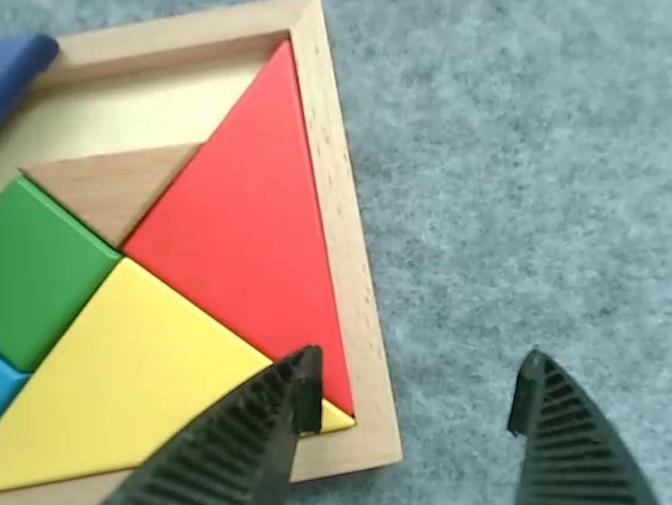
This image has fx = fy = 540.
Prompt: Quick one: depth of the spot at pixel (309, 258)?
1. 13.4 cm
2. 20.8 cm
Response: 1. 13.4 cm

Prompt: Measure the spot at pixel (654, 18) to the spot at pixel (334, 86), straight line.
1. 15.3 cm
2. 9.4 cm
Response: 2. 9.4 cm

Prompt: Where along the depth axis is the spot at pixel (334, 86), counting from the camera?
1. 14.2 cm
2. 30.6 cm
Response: 1. 14.2 cm

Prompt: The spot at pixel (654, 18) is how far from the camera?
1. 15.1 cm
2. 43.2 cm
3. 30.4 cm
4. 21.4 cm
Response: 1. 15.1 cm

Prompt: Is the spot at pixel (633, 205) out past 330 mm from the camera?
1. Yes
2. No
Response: 2. No

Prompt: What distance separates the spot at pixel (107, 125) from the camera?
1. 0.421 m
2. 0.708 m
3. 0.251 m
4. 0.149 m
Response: 4. 0.149 m

